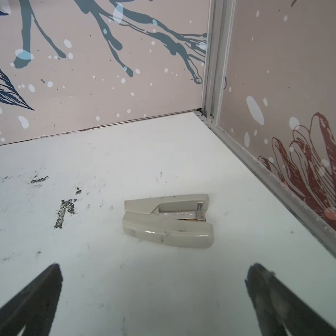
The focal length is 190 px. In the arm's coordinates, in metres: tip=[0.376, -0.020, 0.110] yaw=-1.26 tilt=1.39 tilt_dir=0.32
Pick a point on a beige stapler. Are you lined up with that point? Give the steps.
Beige stapler: pixel (167, 223)
Where the gripper would land if lowered straight down: (157, 335)
Error right in the image ≈ 0.013 m
Error up in the image ≈ 0.082 m
Image right, in the arm's axes = (cos(yaw), sin(yaw)) = (cos(-1.26), sin(-1.26)) = (0.306, -0.952)
Image up, in the arm's axes = (-sin(yaw), cos(yaw)) = (0.952, 0.306)
Move = error right × image right + error up × image up = 0.013 × (0.306, -0.952) + 0.082 × (0.952, 0.306) = (0.082, 0.013) m
Target = tip + move = (0.376, -0.020) + (0.082, 0.013) = (0.458, -0.007) m
Length of the move = √(0.082² + 0.013²) = 0.083 m
Lined up (within 0.02 m)? 0.083 ≥ 0.02, so no
